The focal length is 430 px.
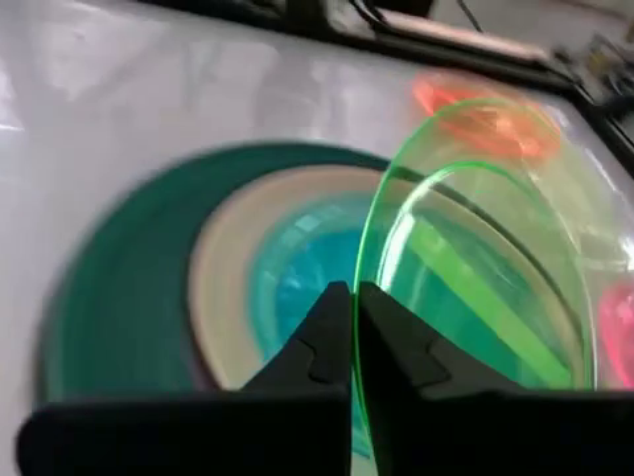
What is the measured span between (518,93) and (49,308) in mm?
550

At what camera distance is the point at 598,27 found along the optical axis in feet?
12.76

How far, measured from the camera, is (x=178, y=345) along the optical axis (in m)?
0.20

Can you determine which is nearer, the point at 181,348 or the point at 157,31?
the point at 181,348

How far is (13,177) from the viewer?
0.28 metres

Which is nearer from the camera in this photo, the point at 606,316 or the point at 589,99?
the point at 606,316

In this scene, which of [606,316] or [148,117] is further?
[148,117]

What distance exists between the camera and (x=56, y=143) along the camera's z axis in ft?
1.00

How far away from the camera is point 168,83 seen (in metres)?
0.39

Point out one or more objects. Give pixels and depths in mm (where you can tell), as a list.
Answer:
- dark green plate [122, 304]: 198 mm
- orange plate [485, 113]
- clear light green plate [480, 265]

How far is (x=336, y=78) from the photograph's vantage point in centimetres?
46.8

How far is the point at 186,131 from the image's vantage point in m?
0.35

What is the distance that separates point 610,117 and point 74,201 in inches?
22.74

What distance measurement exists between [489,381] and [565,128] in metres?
0.53

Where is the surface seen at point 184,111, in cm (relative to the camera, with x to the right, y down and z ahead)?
(-11.5, -10.9, 36.7)

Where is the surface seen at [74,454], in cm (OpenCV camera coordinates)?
(-2.1, 1.8, 3.6)

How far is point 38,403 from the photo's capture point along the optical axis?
7.32 inches

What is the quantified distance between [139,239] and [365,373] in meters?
0.17
